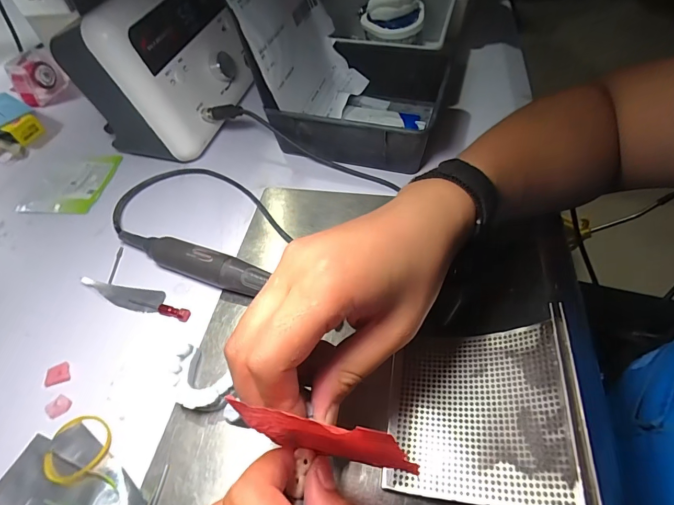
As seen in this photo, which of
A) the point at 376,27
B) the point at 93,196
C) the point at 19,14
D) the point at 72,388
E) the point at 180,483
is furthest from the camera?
the point at 19,14

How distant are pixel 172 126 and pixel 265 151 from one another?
9.8cm

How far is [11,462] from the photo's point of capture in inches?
10.36

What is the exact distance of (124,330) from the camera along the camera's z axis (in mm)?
318

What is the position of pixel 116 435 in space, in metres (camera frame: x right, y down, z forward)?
(-0.151, 0.125, 0.270)

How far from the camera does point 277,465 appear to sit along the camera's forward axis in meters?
0.167

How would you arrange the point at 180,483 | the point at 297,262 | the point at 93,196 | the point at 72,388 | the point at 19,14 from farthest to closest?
the point at 19,14 → the point at 93,196 → the point at 72,388 → the point at 180,483 → the point at 297,262

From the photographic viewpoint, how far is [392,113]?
45.5cm

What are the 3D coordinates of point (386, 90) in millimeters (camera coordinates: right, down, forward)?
(63, -207, 478)

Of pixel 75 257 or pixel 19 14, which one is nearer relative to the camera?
pixel 75 257

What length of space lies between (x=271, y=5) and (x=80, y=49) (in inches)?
6.86

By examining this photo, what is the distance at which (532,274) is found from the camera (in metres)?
0.314

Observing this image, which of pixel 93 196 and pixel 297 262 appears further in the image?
pixel 93 196

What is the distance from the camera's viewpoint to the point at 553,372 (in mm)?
217

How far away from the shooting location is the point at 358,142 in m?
0.380

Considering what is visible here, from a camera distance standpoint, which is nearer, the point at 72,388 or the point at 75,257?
the point at 72,388

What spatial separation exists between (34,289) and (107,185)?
130mm

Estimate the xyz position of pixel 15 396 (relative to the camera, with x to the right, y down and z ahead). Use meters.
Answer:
(-0.241, 0.107, 0.295)

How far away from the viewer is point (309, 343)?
0.570 ft

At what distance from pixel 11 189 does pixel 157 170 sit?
0.536 ft

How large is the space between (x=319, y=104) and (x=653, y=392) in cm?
41.7

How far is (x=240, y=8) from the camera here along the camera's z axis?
12.90 inches

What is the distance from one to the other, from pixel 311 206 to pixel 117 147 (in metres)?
0.244
